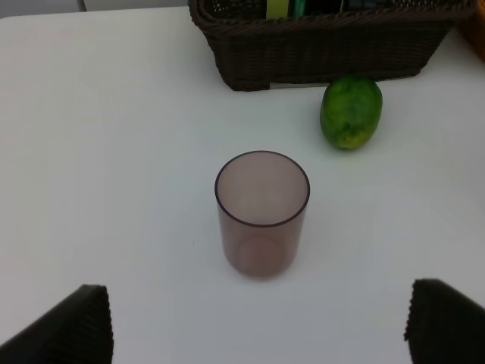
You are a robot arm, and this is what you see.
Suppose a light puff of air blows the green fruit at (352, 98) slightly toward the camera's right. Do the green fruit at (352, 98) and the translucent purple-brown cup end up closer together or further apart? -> further apart
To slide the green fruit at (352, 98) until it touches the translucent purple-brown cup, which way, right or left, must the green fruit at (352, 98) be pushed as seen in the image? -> left
